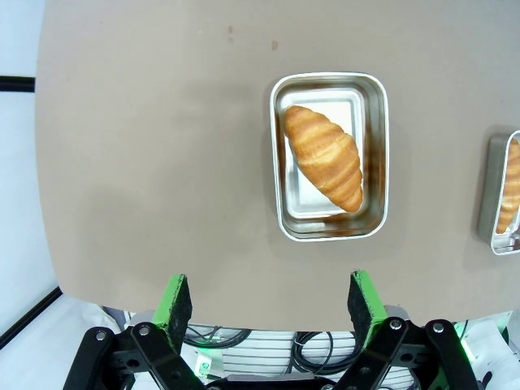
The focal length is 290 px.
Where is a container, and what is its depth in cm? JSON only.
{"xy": [351, 99], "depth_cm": 33.5}
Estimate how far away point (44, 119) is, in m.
0.359
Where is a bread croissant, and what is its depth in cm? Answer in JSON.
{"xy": [327, 156], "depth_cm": 30.9}
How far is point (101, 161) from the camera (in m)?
0.373
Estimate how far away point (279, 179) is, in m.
0.341
